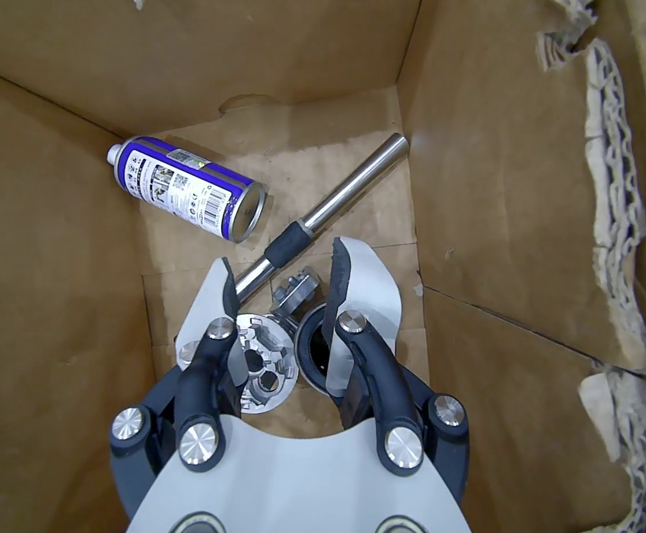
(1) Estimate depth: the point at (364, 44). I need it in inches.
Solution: The depth is 5.6 inches.
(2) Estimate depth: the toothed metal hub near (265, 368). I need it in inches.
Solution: The depth is 6.5 inches.
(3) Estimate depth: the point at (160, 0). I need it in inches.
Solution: The depth is 3.8 inches.
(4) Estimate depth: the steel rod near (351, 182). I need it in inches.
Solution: The depth is 7.5 inches.
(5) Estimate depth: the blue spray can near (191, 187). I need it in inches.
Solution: The depth is 6.8 inches.
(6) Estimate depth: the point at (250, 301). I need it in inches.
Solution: The depth is 8.5 inches.
